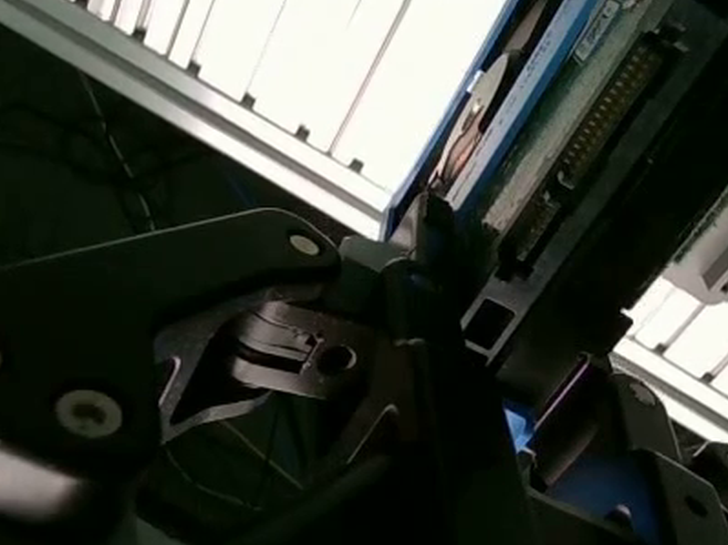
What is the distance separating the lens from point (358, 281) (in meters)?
0.124

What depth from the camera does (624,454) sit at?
10.5cm

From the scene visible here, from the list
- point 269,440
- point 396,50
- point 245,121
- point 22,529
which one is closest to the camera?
point 22,529

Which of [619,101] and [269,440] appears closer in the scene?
[619,101]

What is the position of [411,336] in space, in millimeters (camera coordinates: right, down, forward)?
(7, 9, 105)

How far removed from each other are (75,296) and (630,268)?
0.088 m

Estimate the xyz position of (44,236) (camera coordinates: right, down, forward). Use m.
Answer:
(-0.673, -0.075, 1.593)

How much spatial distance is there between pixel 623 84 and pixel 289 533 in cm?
8.8

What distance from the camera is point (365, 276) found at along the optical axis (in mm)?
126

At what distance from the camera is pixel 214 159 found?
4.738ft

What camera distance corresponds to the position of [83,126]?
147.8 centimetres

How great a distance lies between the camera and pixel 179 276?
0.097 m

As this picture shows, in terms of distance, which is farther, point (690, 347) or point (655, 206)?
point (690, 347)

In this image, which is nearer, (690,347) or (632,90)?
(632,90)

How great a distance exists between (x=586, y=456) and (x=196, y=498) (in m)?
1.797

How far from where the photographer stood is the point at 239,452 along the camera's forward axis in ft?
5.538

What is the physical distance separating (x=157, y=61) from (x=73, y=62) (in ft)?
0.189

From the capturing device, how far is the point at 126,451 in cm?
7.1

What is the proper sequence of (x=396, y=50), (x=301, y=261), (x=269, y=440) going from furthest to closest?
(x=269, y=440), (x=396, y=50), (x=301, y=261)

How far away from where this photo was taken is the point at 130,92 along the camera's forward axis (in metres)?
0.494

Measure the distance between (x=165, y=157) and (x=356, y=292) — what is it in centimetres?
141.5

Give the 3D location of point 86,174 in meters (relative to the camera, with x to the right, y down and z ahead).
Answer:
(-0.556, -0.196, 1.519)
